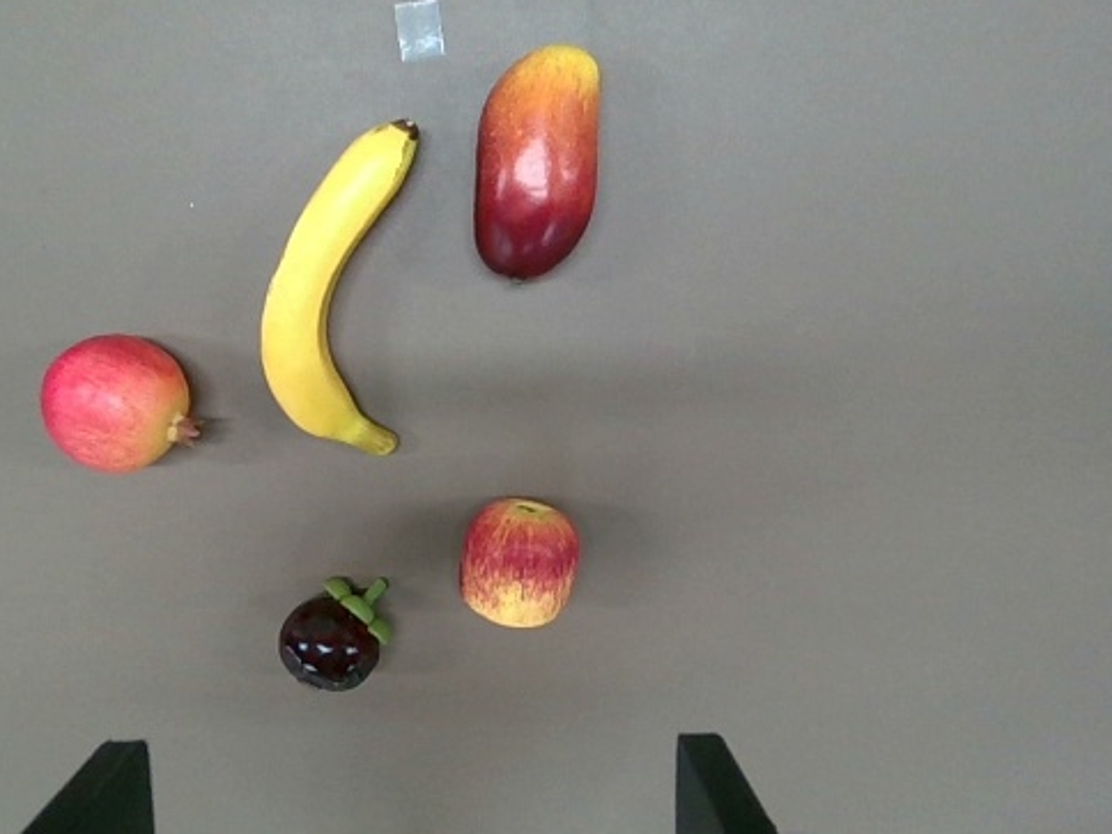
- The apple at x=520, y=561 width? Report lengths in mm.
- 66 mm.
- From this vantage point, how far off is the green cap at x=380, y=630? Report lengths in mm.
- 549 mm.
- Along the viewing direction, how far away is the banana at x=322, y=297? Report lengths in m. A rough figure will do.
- 0.49 m.
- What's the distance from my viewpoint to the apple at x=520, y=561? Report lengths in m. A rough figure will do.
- 0.50 m.
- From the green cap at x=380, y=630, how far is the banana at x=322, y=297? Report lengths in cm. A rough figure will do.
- 21 cm.
